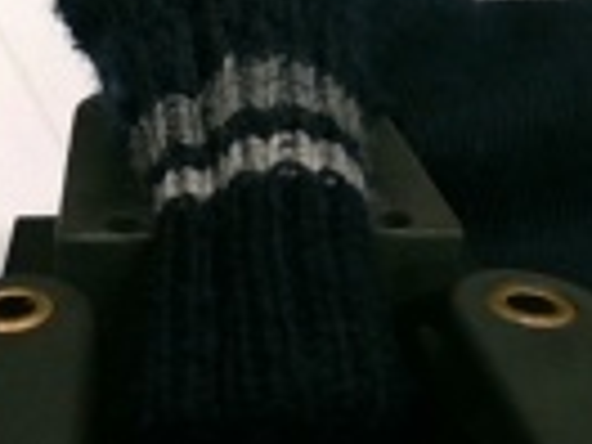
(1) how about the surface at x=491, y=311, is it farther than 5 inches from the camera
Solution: nope
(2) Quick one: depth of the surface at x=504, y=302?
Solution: 3.3 inches
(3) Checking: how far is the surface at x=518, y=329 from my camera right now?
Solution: 3.1 inches
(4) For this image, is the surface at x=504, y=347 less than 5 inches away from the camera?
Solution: yep
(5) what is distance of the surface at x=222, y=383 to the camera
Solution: 3.2 inches
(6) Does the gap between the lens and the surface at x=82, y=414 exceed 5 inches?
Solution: nope
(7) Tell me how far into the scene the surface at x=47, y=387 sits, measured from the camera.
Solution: 2.7 inches
